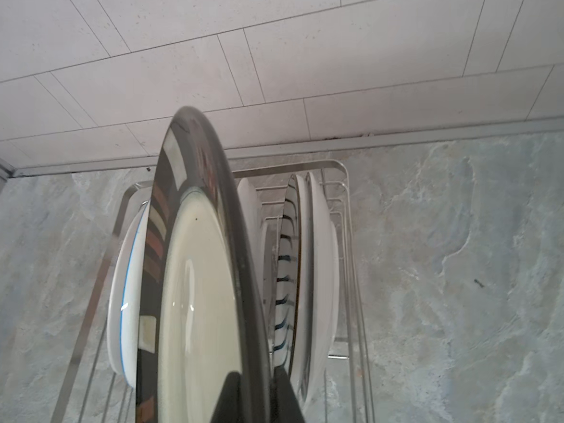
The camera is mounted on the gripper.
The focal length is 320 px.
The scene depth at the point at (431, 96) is 19 inches.
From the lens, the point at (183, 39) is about 17 inches away.
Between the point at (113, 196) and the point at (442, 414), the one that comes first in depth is the point at (442, 414).
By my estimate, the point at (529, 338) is 15 inches from the camera.
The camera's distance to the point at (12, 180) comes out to 27 inches.
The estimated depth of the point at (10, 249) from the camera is 23 inches.
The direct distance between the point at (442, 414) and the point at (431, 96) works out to 15 inches.
